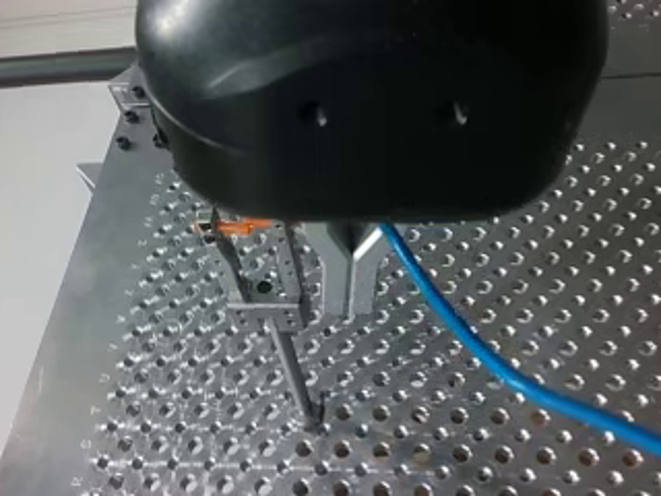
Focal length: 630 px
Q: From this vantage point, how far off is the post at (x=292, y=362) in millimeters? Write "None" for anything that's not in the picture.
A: About 286 mm.
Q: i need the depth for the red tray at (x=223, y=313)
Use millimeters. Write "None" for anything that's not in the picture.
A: None
